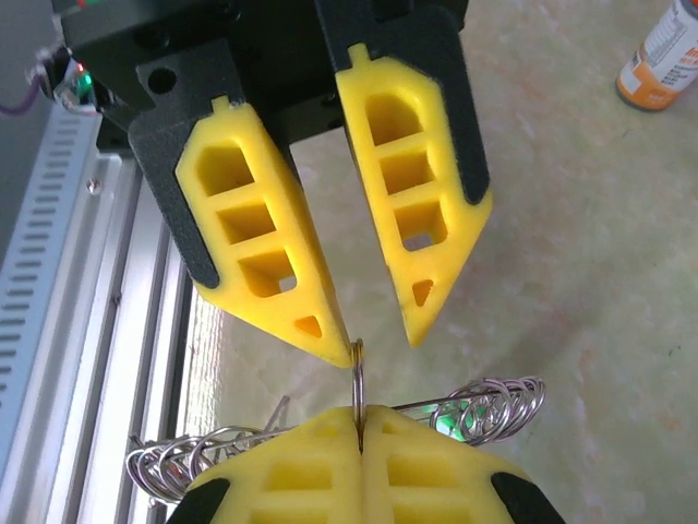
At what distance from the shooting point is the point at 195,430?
267mm

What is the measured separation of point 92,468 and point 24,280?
14.4cm

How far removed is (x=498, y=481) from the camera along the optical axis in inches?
2.41

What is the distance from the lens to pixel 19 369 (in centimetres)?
27.7

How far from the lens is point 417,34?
0.276 feet

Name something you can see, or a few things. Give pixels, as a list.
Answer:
- coiled keyring (496, 405)

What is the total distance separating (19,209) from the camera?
12.75 inches

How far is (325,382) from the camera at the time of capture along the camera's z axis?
10.97 inches

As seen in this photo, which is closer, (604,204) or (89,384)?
(89,384)

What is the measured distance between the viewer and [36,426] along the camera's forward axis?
264 millimetres

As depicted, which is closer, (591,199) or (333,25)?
(333,25)

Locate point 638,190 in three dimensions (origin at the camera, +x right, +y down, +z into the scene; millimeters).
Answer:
(236, -59, 346)

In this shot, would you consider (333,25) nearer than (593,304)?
Yes

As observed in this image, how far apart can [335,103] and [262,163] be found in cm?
5.5

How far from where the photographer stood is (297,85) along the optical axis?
0.119 m

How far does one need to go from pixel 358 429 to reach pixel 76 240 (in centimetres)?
31.6

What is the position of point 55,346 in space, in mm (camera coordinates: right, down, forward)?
(-200, 57, 284)

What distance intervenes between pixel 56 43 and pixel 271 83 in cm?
40.9
